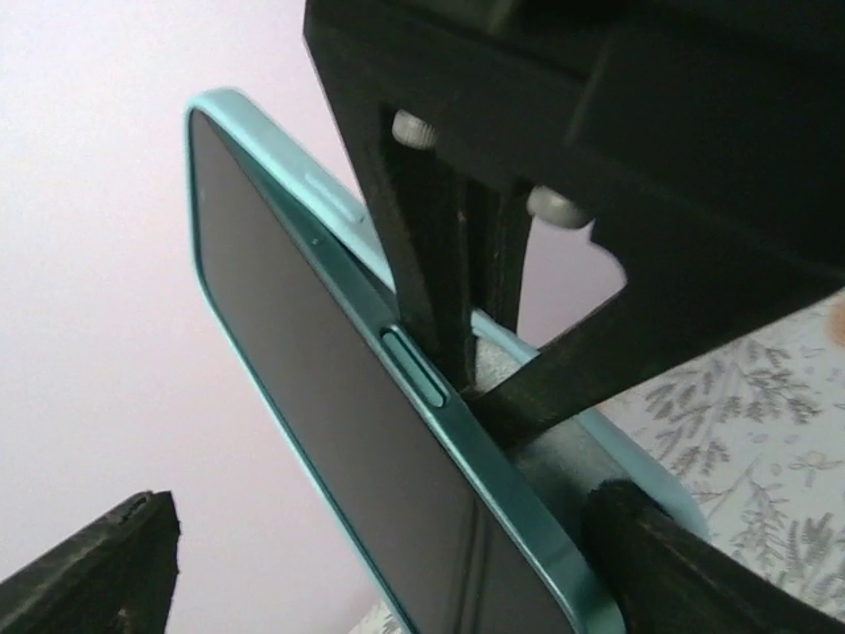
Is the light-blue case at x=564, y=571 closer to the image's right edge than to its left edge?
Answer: yes
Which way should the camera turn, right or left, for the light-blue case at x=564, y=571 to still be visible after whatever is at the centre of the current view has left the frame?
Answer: right
